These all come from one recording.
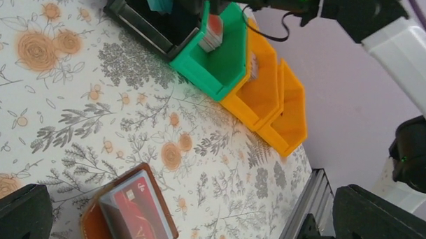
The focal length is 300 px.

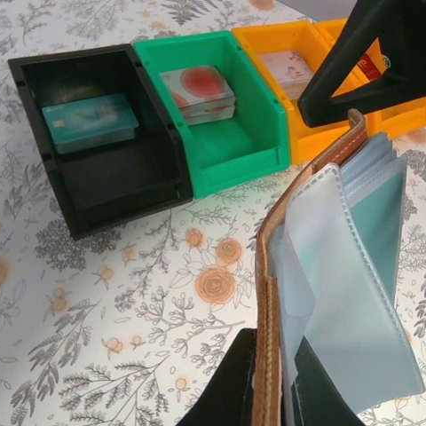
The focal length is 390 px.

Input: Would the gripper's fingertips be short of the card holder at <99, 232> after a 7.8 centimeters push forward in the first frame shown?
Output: Yes.
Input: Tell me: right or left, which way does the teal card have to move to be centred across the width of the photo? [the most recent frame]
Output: Right.
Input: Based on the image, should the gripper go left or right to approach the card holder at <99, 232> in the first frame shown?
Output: Left.
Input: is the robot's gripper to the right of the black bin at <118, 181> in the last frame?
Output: Yes.
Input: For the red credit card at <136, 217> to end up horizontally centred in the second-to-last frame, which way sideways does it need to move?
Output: Right.
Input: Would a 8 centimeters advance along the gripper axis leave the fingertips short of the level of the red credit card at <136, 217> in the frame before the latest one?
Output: Yes.
